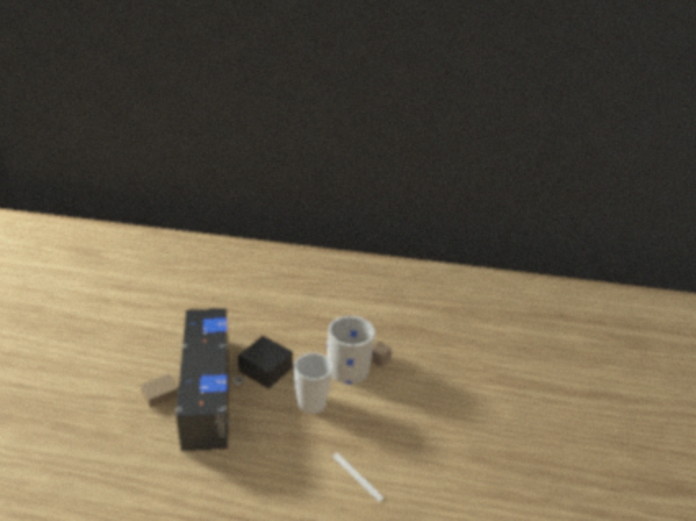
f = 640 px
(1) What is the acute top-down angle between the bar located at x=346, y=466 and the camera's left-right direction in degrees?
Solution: roughly 47°
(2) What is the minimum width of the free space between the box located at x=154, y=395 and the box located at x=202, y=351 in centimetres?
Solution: roughly 1.0 cm
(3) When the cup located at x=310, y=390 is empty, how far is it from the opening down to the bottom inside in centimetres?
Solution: roughly 7.9 cm
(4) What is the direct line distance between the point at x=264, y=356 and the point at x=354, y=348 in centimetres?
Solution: roughly 15.6 cm
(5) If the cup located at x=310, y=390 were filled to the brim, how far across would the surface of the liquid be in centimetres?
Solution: roughly 5.5 cm
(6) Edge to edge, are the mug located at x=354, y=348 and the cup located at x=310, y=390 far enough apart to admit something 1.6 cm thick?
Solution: yes
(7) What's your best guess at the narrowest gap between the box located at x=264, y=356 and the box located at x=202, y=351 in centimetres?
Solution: roughly 1.6 cm
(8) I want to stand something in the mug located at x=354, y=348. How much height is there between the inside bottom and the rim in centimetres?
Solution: roughly 8.3 cm
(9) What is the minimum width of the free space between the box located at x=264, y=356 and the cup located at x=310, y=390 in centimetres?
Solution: roughly 4.7 cm
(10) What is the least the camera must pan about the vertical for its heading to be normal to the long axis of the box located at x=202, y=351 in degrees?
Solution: roughly 81°
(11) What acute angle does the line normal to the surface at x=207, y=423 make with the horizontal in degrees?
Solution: roughly 1°
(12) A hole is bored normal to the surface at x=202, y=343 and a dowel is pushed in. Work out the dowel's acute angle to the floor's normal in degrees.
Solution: roughly 0°
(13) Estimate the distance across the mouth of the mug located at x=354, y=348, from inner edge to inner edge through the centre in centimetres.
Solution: roughly 6.8 cm
